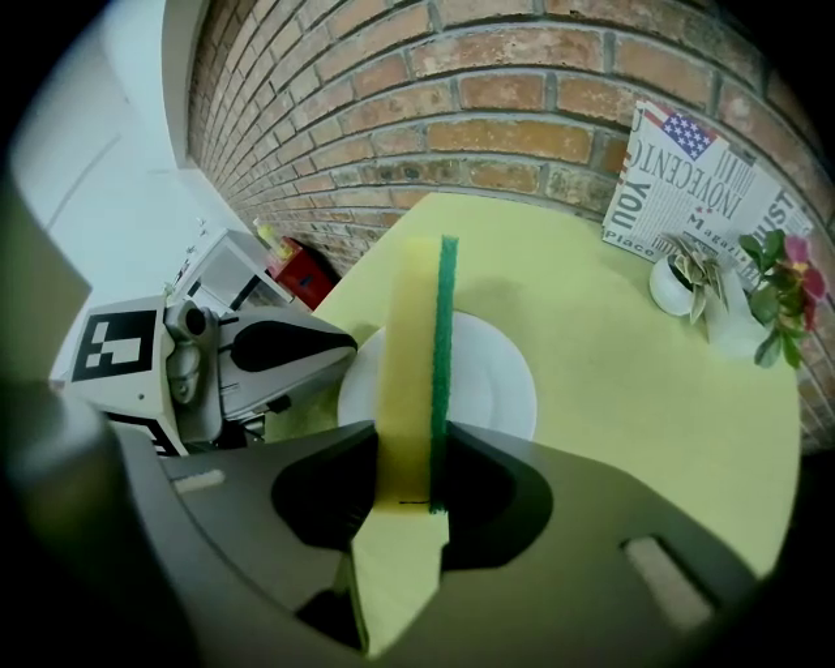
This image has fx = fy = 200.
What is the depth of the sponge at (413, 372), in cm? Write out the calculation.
Actual span ≈ 3.4 cm
Edges: (380, 371), (449, 375)
Span in pixels = sqrt((449 - 380)^2 + (375 - 371)^2) = 69 px
Depth = focal length * actual span / span in pixels = 200 * 3.4 / 69 = 9.9 cm
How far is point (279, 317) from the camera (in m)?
0.144
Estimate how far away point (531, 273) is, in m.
0.187
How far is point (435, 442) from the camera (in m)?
0.083
